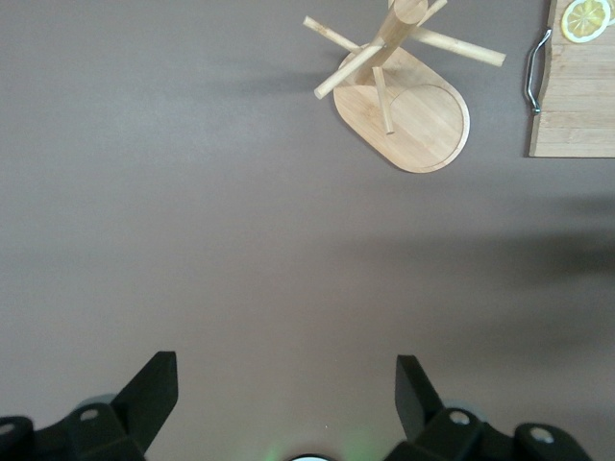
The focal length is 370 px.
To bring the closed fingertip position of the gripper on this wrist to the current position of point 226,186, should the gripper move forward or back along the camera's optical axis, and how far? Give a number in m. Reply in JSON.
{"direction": "forward", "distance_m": 0.415}

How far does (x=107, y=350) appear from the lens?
2.110 feet

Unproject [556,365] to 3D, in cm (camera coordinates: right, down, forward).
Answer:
(43.2, 22.9, 64.7)

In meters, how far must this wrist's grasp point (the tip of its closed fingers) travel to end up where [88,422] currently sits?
0.081

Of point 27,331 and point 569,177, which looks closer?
point 569,177

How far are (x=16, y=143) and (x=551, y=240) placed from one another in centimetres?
85.1

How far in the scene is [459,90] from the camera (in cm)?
54.8

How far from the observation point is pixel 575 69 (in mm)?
524

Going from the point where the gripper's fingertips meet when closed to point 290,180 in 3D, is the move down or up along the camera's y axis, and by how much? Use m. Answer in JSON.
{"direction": "up", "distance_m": 0.147}

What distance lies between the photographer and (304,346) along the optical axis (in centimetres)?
64.0

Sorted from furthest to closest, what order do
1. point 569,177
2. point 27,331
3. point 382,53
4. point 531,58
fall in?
point 27,331
point 569,177
point 531,58
point 382,53

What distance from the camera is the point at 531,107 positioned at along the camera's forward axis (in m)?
0.549

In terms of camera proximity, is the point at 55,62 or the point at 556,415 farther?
the point at 556,415

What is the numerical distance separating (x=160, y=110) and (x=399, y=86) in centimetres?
35.4

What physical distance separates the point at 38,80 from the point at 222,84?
27.0 centimetres

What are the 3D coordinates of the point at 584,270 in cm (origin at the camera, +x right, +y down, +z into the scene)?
(45.2, 5.9, 60.9)

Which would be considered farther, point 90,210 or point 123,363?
point 123,363

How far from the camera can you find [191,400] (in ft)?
2.182

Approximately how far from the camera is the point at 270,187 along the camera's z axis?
579 millimetres

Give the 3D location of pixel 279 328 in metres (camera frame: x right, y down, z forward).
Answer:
(-0.053, 0.160, 0.633)

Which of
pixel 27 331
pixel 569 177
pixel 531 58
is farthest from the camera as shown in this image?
pixel 27 331

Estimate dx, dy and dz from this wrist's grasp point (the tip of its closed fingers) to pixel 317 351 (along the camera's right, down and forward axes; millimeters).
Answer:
(23, 140, 479)

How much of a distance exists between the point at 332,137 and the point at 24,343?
0.630m

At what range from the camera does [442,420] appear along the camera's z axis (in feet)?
0.343

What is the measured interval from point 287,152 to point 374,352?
36.8 cm

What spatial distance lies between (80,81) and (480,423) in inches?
25.54

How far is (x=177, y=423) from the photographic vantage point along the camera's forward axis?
67.7 centimetres
